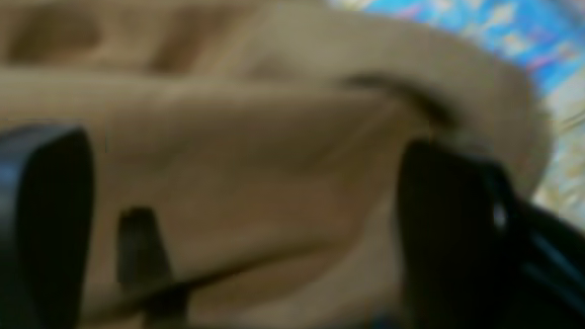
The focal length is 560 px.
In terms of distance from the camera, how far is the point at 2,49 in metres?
0.19

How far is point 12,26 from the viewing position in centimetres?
18.9

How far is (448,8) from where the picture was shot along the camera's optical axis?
289 mm

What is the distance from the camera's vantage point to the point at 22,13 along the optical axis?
0.620 ft

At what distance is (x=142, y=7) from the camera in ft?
0.63

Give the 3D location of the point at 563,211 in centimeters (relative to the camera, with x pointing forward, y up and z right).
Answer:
(26.4, -2.2, 12.1)

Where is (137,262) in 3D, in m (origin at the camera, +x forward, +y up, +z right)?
(0.162, -0.030, -0.047)

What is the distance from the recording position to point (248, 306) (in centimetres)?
16.8

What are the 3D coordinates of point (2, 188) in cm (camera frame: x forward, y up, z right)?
(7.3, -0.3, -4.0)

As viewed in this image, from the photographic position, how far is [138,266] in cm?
16.2

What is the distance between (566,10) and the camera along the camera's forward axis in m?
0.30

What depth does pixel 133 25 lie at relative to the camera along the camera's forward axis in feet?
0.63
